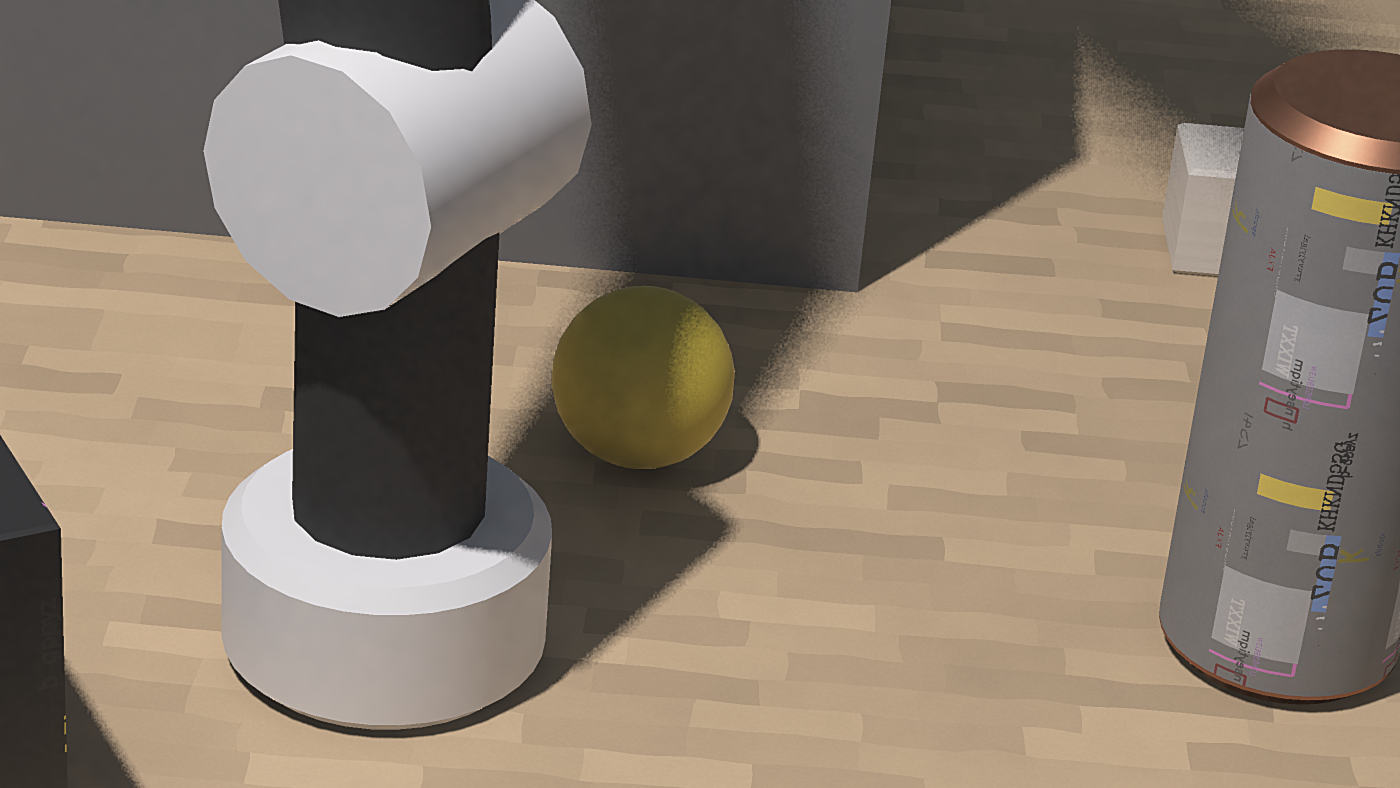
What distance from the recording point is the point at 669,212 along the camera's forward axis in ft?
2.739

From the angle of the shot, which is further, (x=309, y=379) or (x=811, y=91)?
(x=811, y=91)

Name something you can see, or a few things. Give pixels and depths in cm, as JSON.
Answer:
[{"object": "ball", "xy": [643, 377], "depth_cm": 73.1}]

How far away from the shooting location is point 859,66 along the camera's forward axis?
31.98 inches

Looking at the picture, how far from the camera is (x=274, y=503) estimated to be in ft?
2.189

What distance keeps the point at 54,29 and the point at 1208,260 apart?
0.310 meters

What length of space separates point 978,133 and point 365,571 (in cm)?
34.3

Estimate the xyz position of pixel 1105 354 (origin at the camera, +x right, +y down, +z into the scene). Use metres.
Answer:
(0.104, -0.010, 0.825)

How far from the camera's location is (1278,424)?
0.660 meters

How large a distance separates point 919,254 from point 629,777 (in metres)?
0.253

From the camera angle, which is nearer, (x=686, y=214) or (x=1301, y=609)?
(x=1301, y=609)

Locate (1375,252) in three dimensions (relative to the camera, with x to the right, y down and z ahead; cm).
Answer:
(13.3, -2.8, 63.5)

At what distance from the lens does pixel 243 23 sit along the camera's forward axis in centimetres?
81.4

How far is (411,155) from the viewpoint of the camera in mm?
590

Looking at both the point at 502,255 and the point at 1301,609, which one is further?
the point at 502,255

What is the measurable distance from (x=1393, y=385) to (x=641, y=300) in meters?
0.179

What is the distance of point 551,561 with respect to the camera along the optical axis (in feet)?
2.364

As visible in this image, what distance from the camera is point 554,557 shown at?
72.2 centimetres
